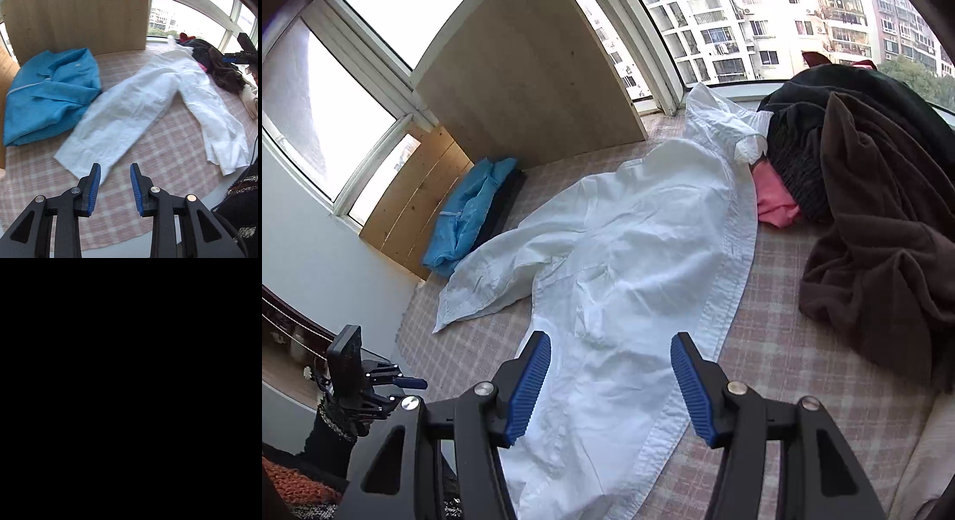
the surface at (96, 142) → the pink checked cloth @ (167, 143) length - 15.7 centimeters
further back: the pink checked cloth @ (167, 143) or the surface at (96, 142) - the pink checked cloth @ (167, 143)
camera depth of the surface at (133, 95) - 26.8 centimeters
the surface at (26, 71) depth (from camera) - 23.0 centimeters
closer to viewer the surface at (186, 73) vs the surface at (122, 131) - the surface at (122, 131)
foreground pick, the surface at (105, 50) vs the surface at (26, 100) - the surface at (26, 100)
